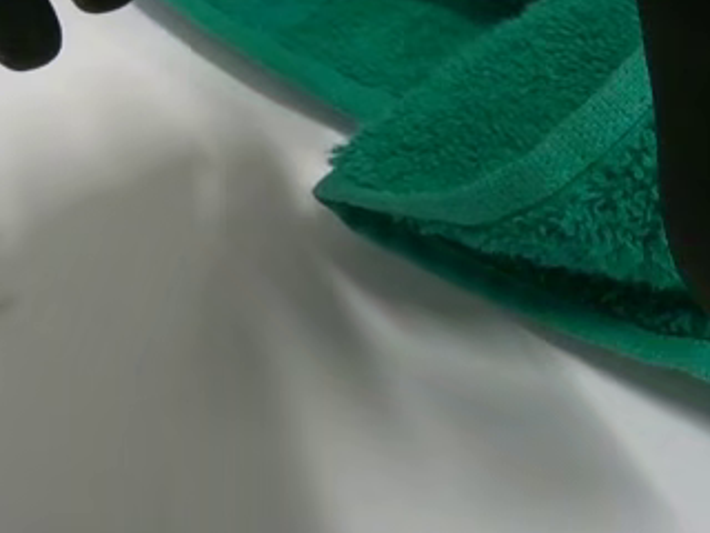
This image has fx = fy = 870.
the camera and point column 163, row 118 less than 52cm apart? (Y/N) Y.
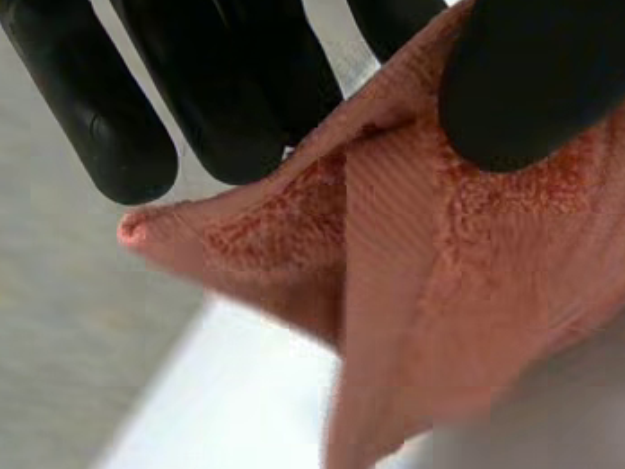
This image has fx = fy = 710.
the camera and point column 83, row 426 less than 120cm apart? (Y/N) Y.
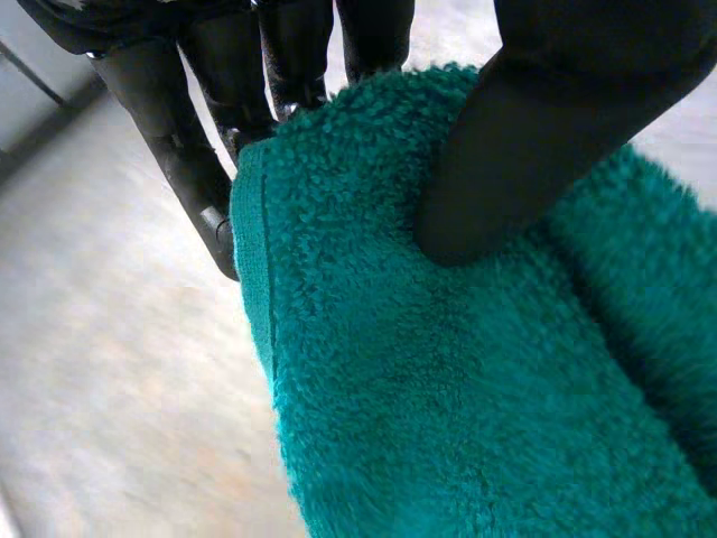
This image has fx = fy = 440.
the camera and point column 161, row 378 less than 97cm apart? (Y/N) Y.
